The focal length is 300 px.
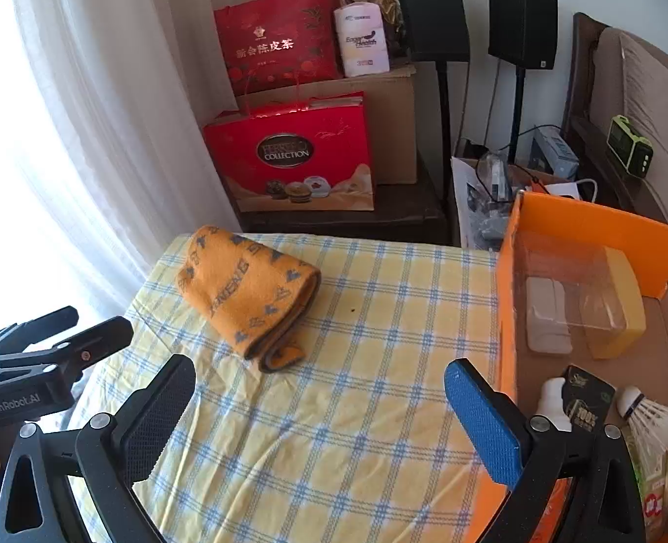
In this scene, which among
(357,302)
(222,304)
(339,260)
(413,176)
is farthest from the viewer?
(413,176)

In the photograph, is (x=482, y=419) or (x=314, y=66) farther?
(x=314, y=66)

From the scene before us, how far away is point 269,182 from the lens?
615 millimetres

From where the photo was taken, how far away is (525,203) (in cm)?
20.3

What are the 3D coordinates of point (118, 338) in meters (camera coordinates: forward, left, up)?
(0.134, 0.120, -0.038)

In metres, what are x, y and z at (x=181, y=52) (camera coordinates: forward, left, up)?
(0.416, 0.292, 0.429)

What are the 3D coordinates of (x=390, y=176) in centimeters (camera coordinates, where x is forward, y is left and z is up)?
(66.5, -13.1, 22.0)

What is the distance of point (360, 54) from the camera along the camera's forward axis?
1.630 feet

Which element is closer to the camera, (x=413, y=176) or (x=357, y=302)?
(x=357, y=302)

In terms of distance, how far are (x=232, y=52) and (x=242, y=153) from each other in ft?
0.732

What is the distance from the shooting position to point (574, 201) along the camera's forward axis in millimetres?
186

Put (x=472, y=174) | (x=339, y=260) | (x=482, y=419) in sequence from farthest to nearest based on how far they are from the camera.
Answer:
1. (x=472, y=174)
2. (x=339, y=260)
3. (x=482, y=419)

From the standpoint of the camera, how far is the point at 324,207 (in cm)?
64.5

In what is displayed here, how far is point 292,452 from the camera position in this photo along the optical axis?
0.193 metres

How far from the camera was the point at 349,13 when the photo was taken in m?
0.432

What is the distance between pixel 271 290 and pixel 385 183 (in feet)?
1.710

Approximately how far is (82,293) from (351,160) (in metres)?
0.555

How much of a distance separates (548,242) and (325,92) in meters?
0.493

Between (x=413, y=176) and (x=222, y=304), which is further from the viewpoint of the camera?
(x=413, y=176)

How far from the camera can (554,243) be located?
0.213 m

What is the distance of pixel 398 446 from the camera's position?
0.609 ft

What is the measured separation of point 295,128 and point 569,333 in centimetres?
52.1

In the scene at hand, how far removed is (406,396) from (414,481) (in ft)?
0.219
